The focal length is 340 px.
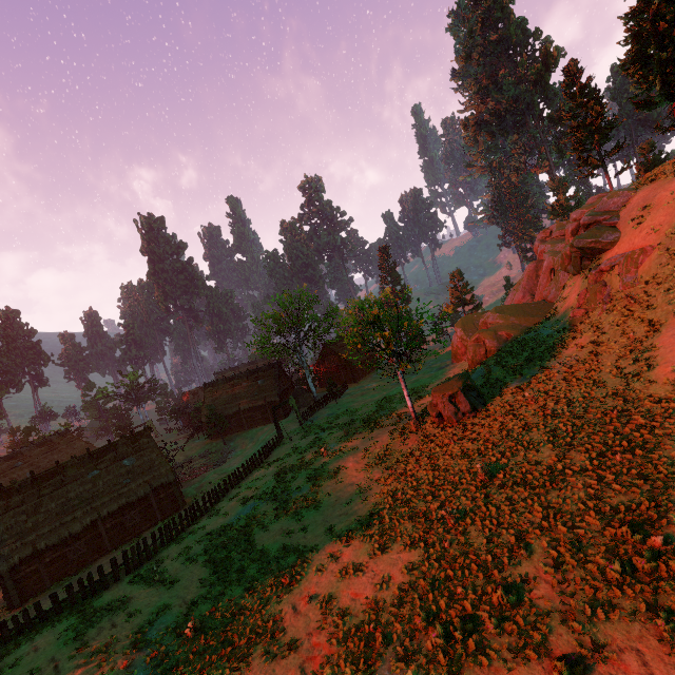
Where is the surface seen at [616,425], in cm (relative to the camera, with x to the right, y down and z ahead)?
(1177, 372, 1424)

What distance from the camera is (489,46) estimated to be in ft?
221

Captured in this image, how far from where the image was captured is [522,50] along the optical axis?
6700cm

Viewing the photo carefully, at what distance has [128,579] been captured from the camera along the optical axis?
60.7 ft

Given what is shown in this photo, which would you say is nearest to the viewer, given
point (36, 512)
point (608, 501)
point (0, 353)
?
point (608, 501)

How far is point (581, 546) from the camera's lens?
416 inches

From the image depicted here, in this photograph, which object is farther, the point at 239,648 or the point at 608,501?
the point at 239,648

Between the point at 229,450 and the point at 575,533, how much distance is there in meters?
41.4

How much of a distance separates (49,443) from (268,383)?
30.3m

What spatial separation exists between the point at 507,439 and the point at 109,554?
31.8 m

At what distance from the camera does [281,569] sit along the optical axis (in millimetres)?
16750

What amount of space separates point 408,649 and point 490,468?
8546 millimetres

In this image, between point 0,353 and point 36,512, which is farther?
point 0,353

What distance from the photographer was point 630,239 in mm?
22016

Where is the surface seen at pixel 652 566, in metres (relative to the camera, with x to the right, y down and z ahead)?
(8.50, 6.19, 9.11)

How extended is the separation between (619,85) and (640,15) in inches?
2783

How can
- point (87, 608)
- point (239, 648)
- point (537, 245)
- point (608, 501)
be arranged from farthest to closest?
point (537, 245)
point (87, 608)
point (239, 648)
point (608, 501)

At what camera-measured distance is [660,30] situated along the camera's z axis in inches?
838

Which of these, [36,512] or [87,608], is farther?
[36,512]

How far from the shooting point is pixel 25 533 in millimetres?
25484

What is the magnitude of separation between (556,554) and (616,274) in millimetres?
19626

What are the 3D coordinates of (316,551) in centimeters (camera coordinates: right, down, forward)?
(-105, 1090, 1722)

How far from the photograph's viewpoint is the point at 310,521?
64.8ft
